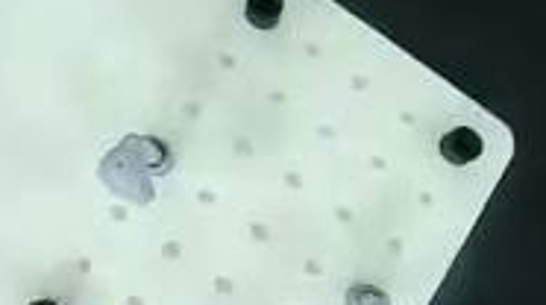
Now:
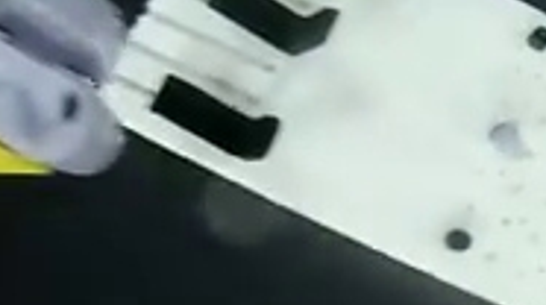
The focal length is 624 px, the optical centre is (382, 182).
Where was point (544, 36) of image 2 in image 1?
[271, 4]
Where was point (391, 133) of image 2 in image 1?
out of view
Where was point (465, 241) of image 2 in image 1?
out of view
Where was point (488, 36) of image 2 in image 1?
out of view
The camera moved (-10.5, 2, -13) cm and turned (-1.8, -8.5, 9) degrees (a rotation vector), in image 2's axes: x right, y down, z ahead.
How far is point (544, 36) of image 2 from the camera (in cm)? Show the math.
In image 1: (271, 4)
Lens distortion: too large to triangulate
Depth by eye ≈ 32.0 cm
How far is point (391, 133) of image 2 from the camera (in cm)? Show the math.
In image 1: out of view, so can't triangulate
Depth by eye ≈ 31.5 cm
